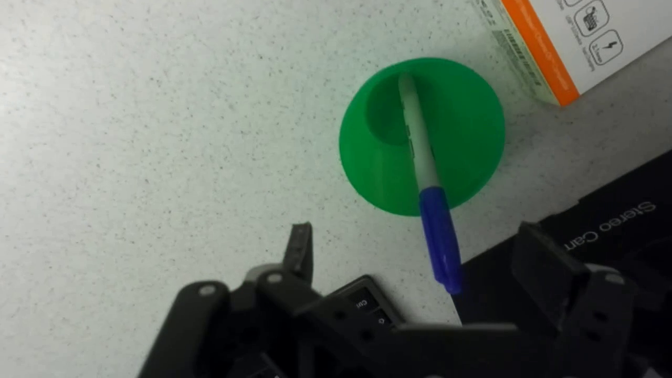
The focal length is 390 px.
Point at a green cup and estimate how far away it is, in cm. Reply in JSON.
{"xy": [460, 105], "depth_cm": 19.6}
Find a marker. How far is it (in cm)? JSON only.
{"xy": [426, 177], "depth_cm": 18.6}
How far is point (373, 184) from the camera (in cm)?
19.9
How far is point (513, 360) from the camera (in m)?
0.086
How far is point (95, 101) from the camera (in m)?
0.255
